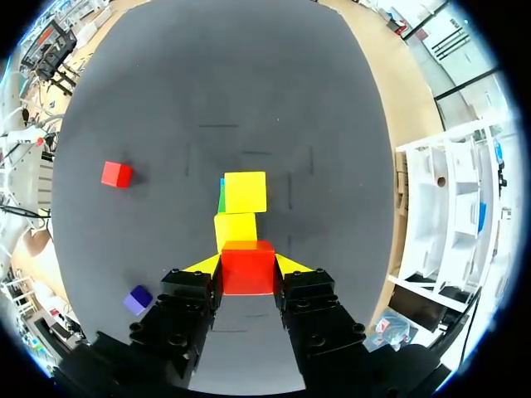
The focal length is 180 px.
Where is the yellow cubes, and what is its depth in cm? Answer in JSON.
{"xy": [245, 191], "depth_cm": 12.7}
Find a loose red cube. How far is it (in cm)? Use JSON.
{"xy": [117, 173], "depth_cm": 16.8}
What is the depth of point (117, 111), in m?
0.196
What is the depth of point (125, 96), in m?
0.198
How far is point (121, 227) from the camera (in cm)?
19.3
